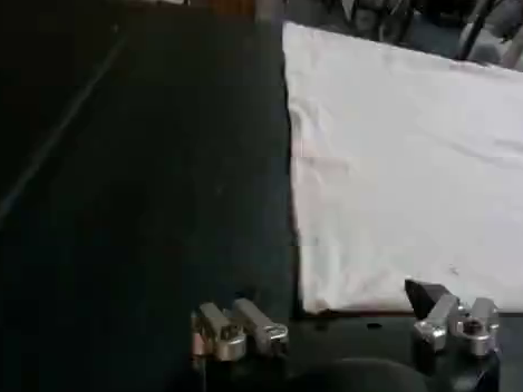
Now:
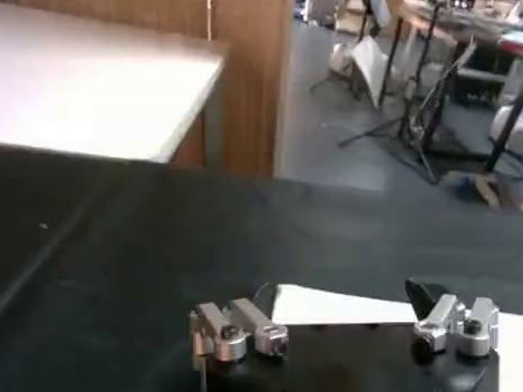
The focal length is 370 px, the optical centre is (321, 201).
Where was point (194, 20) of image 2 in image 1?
out of view
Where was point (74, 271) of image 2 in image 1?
[142, 50]
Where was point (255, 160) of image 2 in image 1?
hidden
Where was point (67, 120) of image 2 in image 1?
out of view
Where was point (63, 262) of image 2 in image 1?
[133, 46]
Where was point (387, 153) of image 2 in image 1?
hidden
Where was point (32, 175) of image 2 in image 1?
[89, 0]
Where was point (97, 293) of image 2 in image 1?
[160, 61]
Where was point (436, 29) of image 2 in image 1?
out of view
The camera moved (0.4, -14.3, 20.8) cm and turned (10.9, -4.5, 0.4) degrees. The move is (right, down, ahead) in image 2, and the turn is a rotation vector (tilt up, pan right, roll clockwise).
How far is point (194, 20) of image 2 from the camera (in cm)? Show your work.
Match in image 1: out of view, so can't triangulate
Depth ≈ 90.3 cm
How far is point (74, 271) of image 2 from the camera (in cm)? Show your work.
Match in image 1: (142, 50)
Lens distortion: small
Without the rotation = (142, 50) rotated by (-10.9, 4.5, -0.4) degrees = (184, 132)
Shift in y = 132 − 271 = -139 px
Pixels from centre = 132 − 201 = -69 px
Depth = (focal length × move down − pixels from centre × move ahead) / shift = (370 × (-14.3) − (-69) × 20.8) / (-139) = (-5291 − (-1435.2)) / (-139) = -3855.8 / (-139) = 27.7 cm
